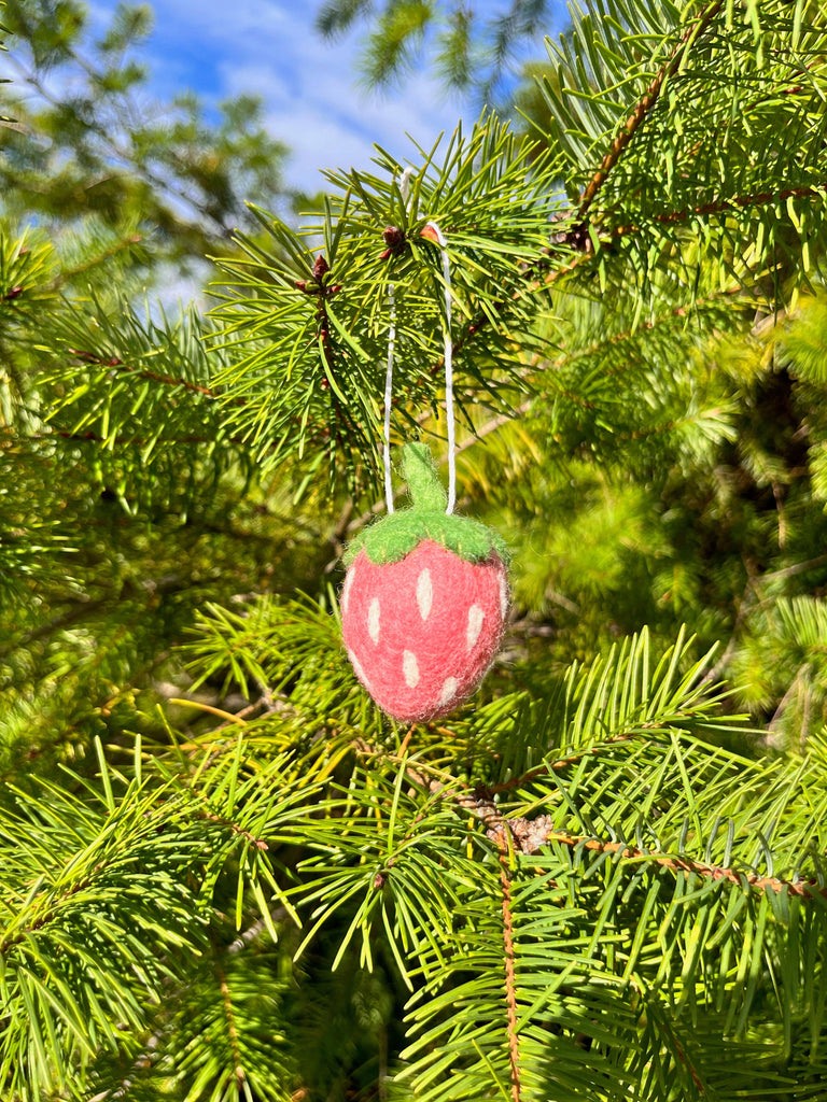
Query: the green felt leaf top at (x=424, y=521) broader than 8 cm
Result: no
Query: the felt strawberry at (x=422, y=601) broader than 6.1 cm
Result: no
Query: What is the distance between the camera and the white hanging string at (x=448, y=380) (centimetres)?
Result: 22.9
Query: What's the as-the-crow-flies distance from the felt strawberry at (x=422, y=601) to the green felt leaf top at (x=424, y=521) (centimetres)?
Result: 2.0
